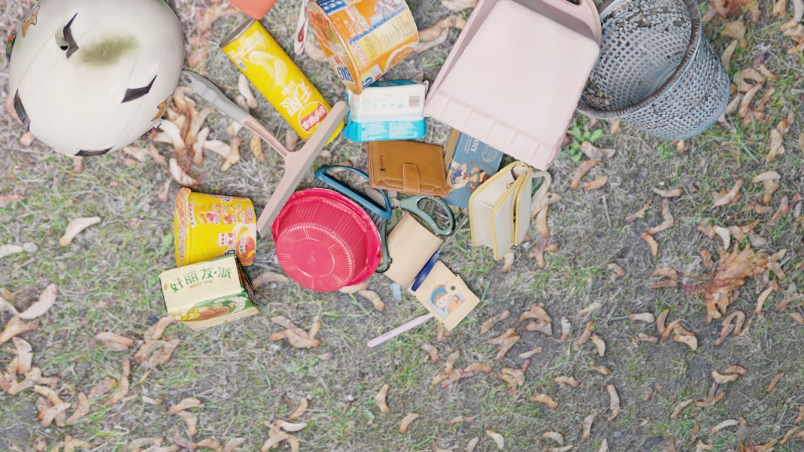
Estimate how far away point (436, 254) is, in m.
1.187
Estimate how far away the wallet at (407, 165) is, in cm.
111.8
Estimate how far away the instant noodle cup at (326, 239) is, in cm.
111.4
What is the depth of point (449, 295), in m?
1.251
